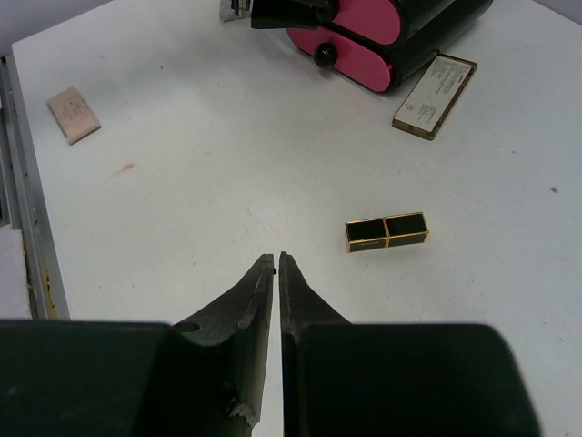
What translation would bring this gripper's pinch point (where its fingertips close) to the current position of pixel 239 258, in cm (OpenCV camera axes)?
(-4.6, 1.8, 21.2)

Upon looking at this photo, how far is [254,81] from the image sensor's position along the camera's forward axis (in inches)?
19.24

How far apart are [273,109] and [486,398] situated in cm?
45.9

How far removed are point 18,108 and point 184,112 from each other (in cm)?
28.0

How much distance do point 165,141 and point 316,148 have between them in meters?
0.197

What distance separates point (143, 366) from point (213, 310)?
5.8 centimetres

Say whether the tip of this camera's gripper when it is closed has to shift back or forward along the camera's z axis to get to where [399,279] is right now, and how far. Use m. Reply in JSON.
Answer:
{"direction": "forward", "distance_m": 0.179}

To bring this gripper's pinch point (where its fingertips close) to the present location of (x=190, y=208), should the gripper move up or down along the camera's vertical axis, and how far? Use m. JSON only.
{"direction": "up", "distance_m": 0.033}

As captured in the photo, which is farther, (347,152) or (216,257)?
(347,152)

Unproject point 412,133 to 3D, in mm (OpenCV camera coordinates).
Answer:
(139, -104, 407)

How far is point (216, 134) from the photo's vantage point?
0.450 metres

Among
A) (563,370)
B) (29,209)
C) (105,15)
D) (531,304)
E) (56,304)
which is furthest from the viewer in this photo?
(105,15)

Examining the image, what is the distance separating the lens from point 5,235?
416mm

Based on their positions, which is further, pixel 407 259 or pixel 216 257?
pixel 216 257

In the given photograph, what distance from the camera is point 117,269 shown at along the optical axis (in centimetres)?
37.4

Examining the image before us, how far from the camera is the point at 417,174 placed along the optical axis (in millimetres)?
381

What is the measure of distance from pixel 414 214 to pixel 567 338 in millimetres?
157

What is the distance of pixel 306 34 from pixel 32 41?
1.667 ft

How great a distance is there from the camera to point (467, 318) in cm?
30.3

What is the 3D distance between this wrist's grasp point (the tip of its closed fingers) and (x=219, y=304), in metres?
0.058

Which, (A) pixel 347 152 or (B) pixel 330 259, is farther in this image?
(A) pixel 347 152

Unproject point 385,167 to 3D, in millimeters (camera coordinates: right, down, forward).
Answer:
(103, -61, 390)

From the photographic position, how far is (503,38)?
1.515 feet

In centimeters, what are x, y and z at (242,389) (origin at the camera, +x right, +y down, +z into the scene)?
(-0.8, 2.9, 6.2)

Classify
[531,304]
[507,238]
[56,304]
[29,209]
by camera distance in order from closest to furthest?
[531,304], [507,238], [56,304], [29,209]

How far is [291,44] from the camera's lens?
51.7cm

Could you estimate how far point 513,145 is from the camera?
0.381 m
